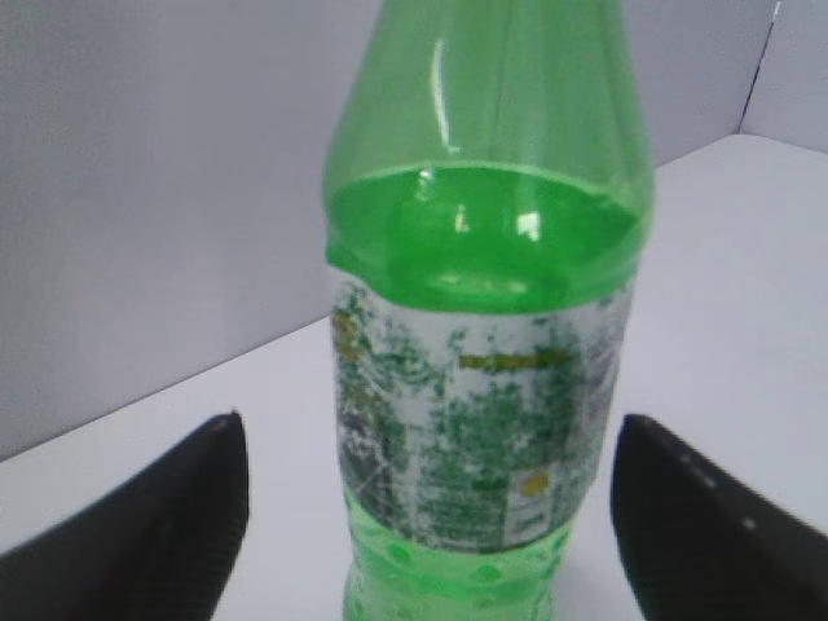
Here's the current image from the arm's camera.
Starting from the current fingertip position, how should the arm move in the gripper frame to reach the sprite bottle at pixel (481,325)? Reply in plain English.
The arm brings its fingertips to the sprite bottle at pixel (481,325) by translating the gripper 0.009m to the right, 0.030m up and 0.007m back.
